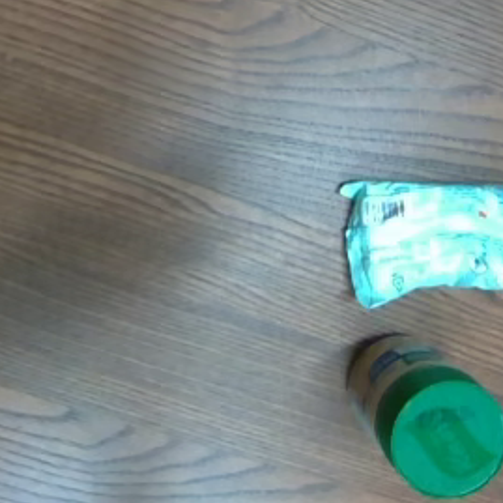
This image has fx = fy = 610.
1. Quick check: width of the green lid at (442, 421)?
Just about 2.7 in.
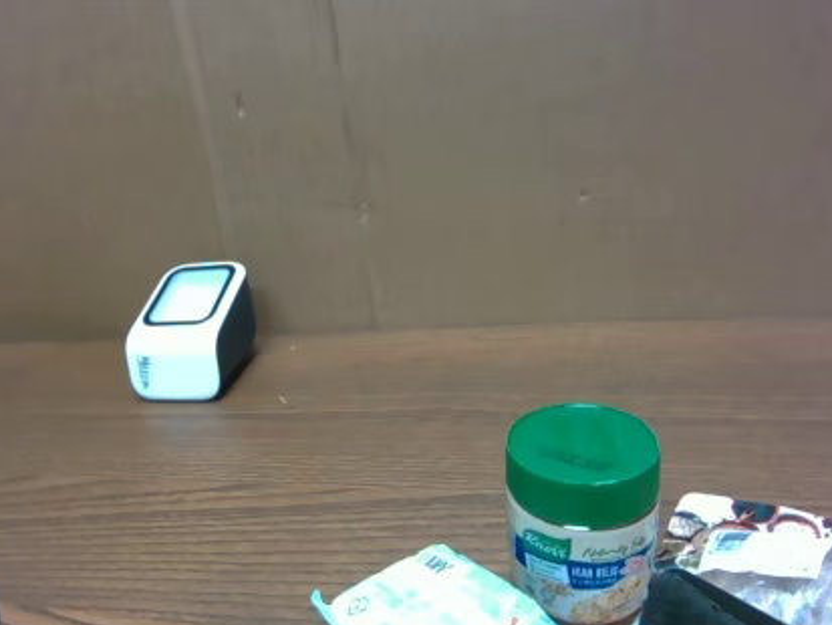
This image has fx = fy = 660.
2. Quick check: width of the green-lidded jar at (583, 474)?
Just about 2.4 in.
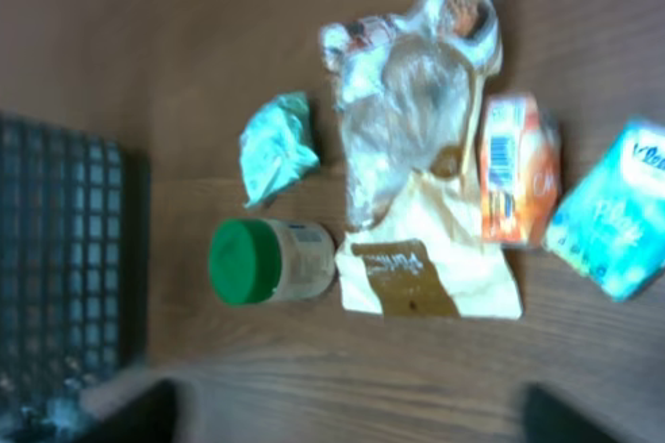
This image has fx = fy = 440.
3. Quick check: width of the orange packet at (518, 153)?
Just about 1.6 in.
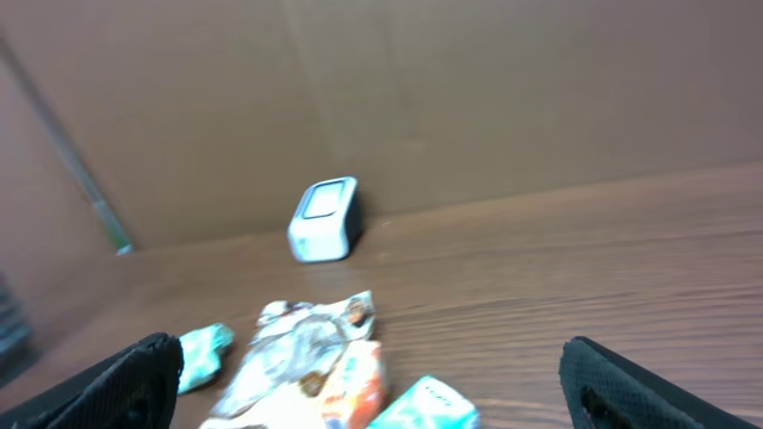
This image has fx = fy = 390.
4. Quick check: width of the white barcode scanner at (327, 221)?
Just about 4.6 in.
